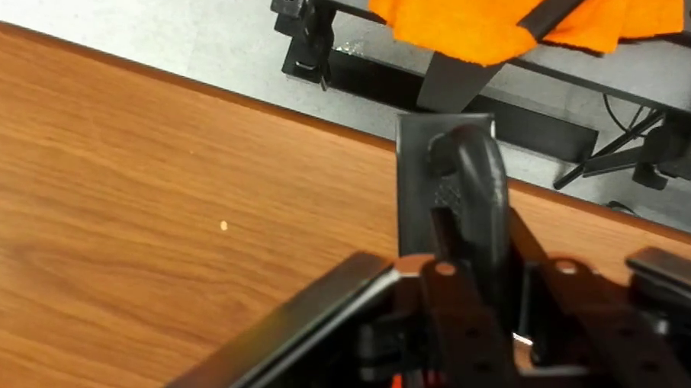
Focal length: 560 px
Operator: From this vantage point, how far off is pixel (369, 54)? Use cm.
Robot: Roughly 105.7 centimetres.
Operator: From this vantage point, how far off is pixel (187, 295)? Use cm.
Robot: 33.8 centimetres from the camera.
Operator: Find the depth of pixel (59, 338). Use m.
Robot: I'd say 0.344 metres.
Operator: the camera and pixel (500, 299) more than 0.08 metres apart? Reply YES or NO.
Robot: YES.
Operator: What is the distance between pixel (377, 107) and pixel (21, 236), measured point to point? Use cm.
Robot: They're about 78.3 centimetres apart.
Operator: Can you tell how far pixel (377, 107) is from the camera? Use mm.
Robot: That's 1061 millimetres.
